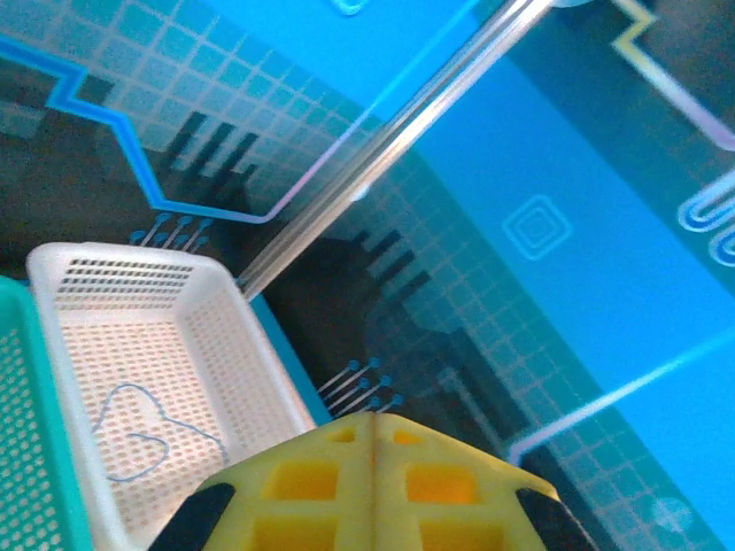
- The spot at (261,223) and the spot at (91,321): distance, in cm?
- Roughly 30.1 cm
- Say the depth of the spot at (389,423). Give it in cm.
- Roughly 8.4 cm
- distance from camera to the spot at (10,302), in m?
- Roughly 0.418 m
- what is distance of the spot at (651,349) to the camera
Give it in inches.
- Roughly 22.5 in
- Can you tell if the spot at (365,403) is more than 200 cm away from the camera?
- Nope
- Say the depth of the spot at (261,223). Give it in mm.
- Roughly 764 mm
